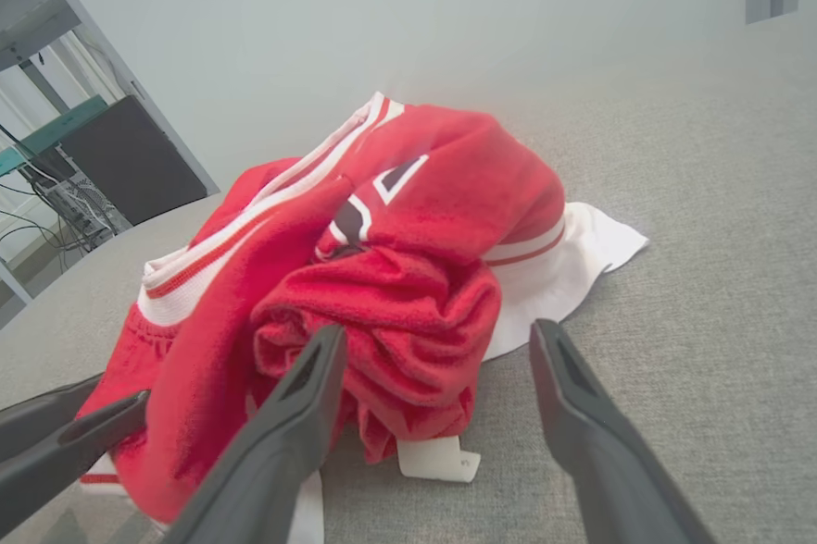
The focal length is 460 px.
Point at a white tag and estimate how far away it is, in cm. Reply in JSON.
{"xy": [437, 458], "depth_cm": 16.9}
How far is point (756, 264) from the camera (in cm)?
17.3
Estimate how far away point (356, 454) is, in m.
0.188
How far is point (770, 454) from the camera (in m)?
0.132
